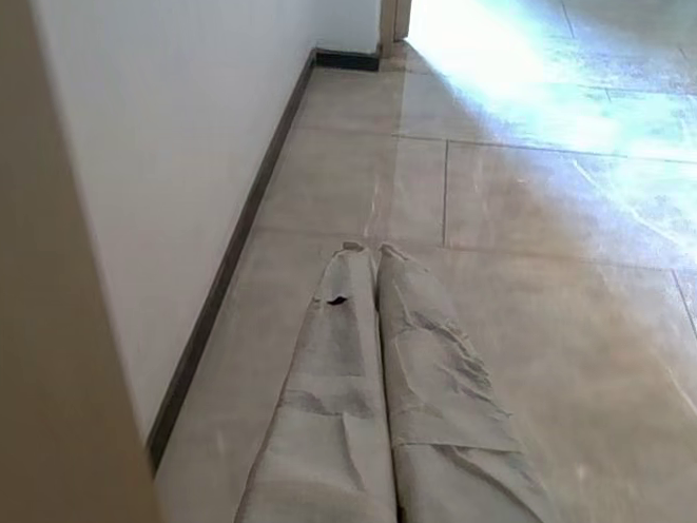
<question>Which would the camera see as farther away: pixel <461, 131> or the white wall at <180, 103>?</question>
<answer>pixel <461, 131></answer>
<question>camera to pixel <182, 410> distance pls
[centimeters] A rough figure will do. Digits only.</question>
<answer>94</answer>
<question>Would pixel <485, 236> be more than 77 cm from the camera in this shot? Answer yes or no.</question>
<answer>yes</answer>
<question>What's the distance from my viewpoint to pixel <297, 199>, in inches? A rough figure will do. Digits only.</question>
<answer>54</answer>
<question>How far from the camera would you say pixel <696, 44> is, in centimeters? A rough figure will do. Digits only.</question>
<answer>214</answer>
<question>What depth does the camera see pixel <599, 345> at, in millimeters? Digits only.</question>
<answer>1089</answer>
